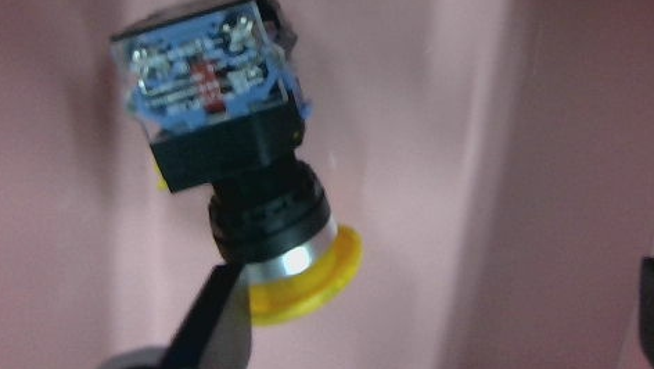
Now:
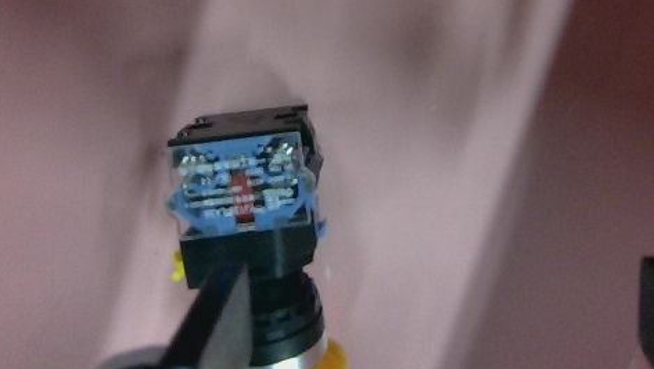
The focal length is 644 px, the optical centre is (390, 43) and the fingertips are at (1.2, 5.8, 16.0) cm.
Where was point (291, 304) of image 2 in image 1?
[286, 192]
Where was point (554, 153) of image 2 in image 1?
out of view
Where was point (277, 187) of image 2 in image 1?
[242, 68]
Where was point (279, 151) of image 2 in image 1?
[237, 28]
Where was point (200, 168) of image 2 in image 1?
[153, 61]
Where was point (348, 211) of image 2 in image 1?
[335, 89]
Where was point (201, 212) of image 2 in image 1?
[166, 110]
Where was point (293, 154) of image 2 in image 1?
[253, 29]
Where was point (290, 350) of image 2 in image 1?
[293, 238]
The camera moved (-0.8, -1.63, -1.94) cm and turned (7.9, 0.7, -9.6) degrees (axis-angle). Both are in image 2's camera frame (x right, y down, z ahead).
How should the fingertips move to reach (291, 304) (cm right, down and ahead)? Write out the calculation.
Same point in image 1: (286, 192)
Lens distortion: small
Corrected for the turn = (286, 192) rotated by (-7.9, -0.7, 9.6) degrees = (241, 268)
Parallax in x = 241 − 291 = -50 px
Pixels from centre = 241 − 390 = -149 px
Depth = (focal length × move right − pixels from centre × move ahead) / parallax = (644 × (-0.8) − (-149) × (-1.94)) / (-50) = (-515.2 − 289.06) / (-50) = -804.26 / (-50) = 16.1 cm
Right of the camera = (x − centre x) × depth / focal length = (291 − 390) × 16.1 / 644 = -2.5 cm
Down from the camera = (y − centre y) × depth / focal length = (304 − 43) × 16.1 / 644 = 6.5 cm
Offset = (right, down, depth) − fingertips = (-2.5, 6.5, 16.1) − (1.2, 5.8, 16.0) = (-3.7, 0.7, 0.1) cm
Between the fingers? maybe
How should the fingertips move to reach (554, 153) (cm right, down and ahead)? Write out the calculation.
Same point in image 1: out of view, so can't triangulate
Depth by eye ≈ 19.2 cm
Right of the camera = (x − centre x) × depth / focal length = (554 − 390) × 19.2 / 644 = 4.9 cm
Down from the camera = (y − centre y) × depth / focal length = (153 − 43) × 19.2 / 644 = 3.3 cm
Offset = (right, down, depth) − fingertips = (4.9, 3.3, 19.2) − (1.2, 5.8, 16.0) = (3.7, -2.5, 3.2) cm
Between the fingers? no
